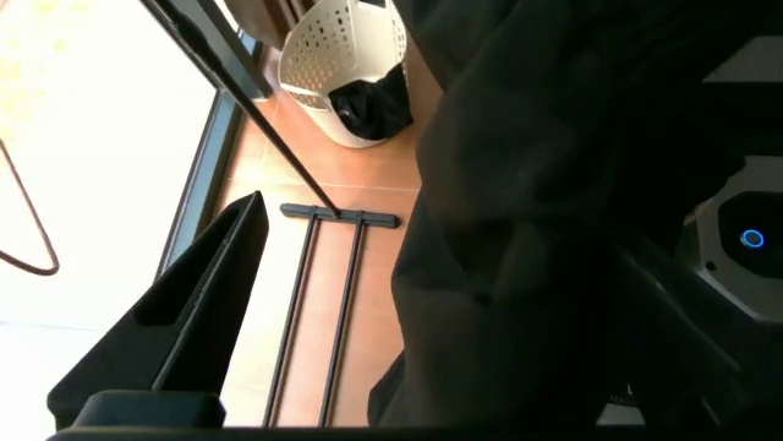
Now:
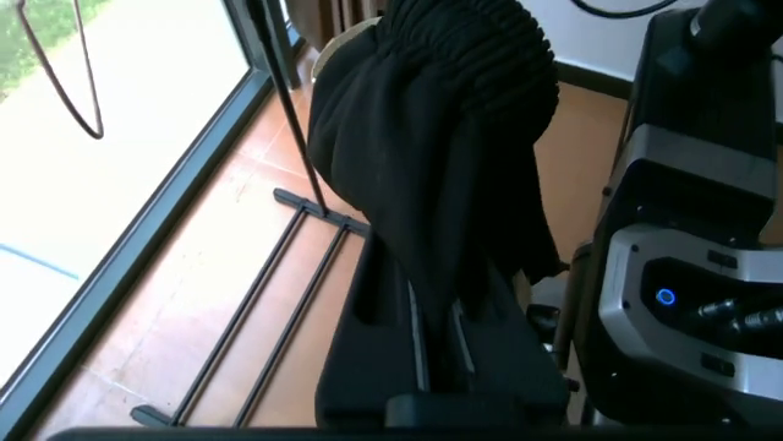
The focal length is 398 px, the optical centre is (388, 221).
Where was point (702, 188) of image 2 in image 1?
[765, 95]
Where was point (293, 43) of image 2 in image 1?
[250, 50]
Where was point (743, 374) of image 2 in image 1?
out of view
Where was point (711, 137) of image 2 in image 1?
[761, 29]
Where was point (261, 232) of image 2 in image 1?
[281, 251]
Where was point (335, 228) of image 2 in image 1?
[353, 226]
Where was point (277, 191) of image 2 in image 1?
[283, 207]
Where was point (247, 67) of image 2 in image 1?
[215, 90]
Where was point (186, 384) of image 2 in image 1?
[258, 419]
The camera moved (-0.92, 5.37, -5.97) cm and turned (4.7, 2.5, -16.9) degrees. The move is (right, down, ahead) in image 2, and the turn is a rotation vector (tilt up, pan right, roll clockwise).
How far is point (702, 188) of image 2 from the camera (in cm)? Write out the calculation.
Match in image 1: (765, 95)
Lens distortion: small
With the camera's turn undone = (765, 95) rotated by (-4.7, -2.5, 16.9) degrees = (744, 240)
Shift in y = 240 - 188 = 52 px
Pixels from centre = 240 - 221 = 19 px
Depth = (focal length * move down - pixels from centre * move ahead) / shift = (398 * 5.37 - 19 * (-5.97)) / 52 = (2137.26 - (-113.43)) / 52 = 2250.69 / 52 = 43.3 cm
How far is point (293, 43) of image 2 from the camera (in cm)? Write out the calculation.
Match in image 1: (250, 50)
Lens distortion: small
With the camera's turn undone = (250, 50) rotated by (-4.7, -2.5, 16.9) degrees = (286, 51)
Shift in y = 51 - 43 = 8 px, too small to triangulate
Depth by eye ~ 170.1 cm
